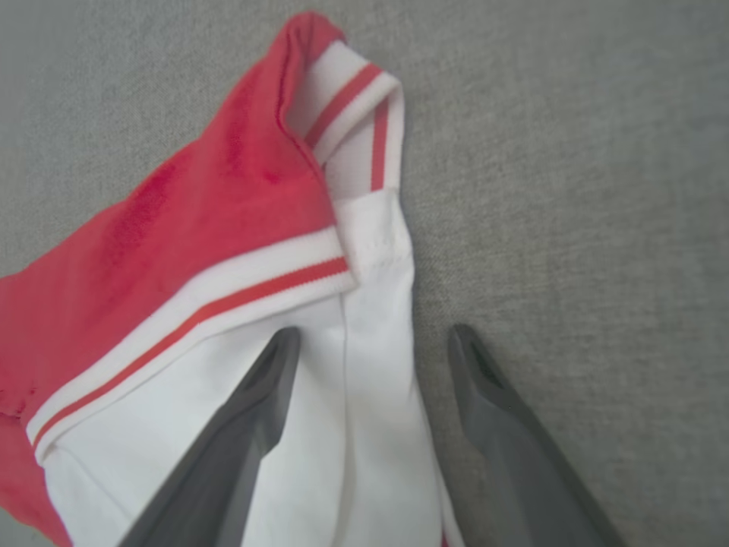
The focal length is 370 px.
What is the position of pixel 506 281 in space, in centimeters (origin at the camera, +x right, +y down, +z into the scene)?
(3.1, 0.2, 8.2)

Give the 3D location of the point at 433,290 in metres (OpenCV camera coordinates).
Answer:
(0.017, 0.004, 0.092)

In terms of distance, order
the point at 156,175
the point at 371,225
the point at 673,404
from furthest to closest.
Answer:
1. the point at 156,175
2. the point at 371,225
3. the point at 673,404

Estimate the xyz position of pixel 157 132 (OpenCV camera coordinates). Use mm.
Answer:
(-79, -54, 148)

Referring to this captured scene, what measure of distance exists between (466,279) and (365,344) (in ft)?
0.101

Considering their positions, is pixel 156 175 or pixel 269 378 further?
pixel 156 175

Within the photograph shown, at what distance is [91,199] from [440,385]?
175 mm

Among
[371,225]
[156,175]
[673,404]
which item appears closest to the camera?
[673,404]

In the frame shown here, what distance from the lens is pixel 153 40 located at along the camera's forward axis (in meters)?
0.154

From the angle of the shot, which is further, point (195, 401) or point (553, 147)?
point (195, 401)

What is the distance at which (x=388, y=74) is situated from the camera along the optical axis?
0.322ft

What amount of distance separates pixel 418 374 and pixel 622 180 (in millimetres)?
61

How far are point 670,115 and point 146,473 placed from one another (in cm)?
18.9

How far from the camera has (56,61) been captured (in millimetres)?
201

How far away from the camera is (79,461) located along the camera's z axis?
159mm

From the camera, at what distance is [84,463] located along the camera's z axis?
15.7 centimetres

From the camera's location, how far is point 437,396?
0.093 metres

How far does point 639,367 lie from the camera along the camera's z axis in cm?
6.9

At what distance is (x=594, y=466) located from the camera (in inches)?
2.84

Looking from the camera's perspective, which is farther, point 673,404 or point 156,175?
point 156,175

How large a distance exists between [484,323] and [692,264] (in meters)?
0.039

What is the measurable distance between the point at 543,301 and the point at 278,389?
6.0cm

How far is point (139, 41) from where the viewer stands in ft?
0.522
